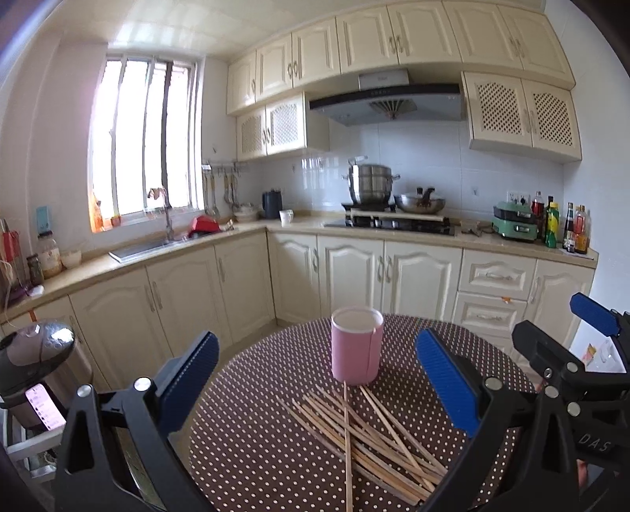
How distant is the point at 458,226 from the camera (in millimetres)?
1452

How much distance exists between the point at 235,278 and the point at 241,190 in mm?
1107

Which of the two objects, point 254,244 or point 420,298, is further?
point 254,244

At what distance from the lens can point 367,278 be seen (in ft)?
4.68

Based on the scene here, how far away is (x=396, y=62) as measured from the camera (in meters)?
1.13

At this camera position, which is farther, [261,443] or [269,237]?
[269,237]

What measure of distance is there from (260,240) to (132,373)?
4.338 ft

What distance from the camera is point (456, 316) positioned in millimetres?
1204

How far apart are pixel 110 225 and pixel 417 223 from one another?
2144mm

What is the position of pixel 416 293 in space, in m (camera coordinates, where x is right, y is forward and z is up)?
(0.558, 1.279, -0.171)

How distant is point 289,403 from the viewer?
1.128 ft

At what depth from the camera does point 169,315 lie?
4.002 feet

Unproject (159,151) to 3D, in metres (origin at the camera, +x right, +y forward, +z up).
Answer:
(-1.288, 1.518, 0.907)

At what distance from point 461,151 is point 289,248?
59.84 inches

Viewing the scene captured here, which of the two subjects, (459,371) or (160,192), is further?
(160,192)

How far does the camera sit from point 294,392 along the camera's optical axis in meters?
0.37

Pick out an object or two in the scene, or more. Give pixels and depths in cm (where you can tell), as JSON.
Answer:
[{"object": "metal bin", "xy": [36, 355]}, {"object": "round brown polka-dot table", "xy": [268, 457], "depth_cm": 24.2}, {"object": "upright pink cylindrical holder", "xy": [356, 345], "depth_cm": 36.1}]

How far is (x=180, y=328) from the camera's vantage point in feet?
4.29
